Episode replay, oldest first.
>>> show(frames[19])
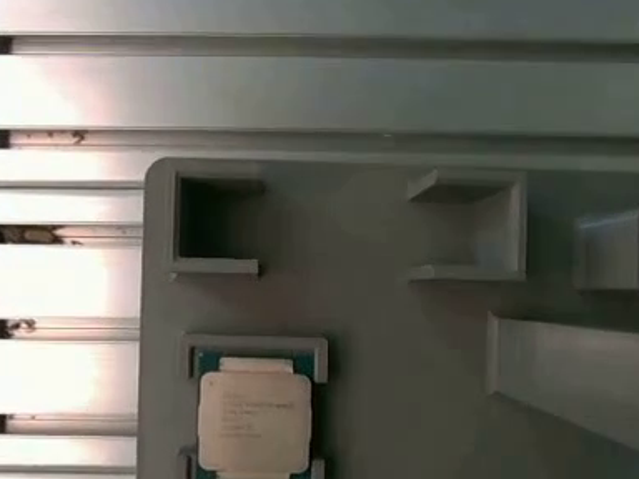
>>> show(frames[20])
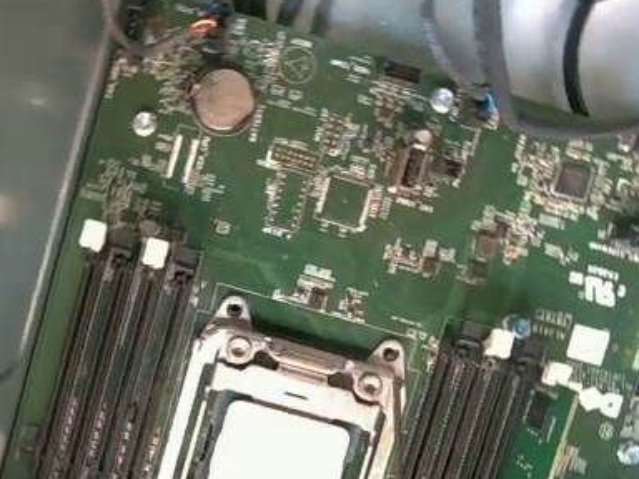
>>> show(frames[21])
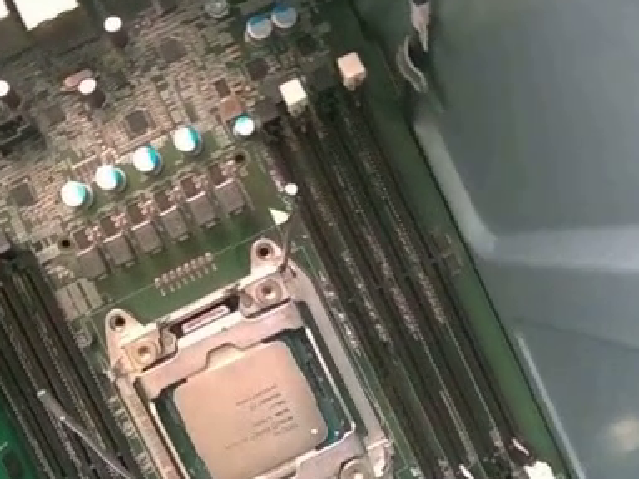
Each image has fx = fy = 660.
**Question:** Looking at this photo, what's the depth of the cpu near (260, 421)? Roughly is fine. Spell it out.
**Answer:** nine inches

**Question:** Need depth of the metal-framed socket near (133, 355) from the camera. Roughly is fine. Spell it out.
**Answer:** nine inches

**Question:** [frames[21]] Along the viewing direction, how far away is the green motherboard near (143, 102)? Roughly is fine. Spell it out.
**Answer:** nine inches

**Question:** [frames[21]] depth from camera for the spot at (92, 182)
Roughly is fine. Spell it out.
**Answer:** nine inches

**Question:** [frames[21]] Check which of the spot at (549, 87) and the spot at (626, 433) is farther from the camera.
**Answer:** the spot at (626, 433)

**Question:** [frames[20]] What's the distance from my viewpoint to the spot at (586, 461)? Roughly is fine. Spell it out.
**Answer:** nine inches

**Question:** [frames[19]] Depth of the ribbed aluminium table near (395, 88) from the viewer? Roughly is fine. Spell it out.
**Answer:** eleven inches

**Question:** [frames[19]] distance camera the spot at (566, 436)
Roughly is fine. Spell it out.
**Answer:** eleven inches

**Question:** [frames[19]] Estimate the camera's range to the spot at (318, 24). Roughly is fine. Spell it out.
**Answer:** eleven inches

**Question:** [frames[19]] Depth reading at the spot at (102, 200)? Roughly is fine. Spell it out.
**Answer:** eleven inches

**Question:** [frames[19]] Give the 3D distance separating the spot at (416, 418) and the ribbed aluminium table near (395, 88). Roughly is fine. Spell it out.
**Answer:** five inches

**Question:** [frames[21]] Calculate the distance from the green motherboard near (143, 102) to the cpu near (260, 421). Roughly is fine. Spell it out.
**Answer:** five inches

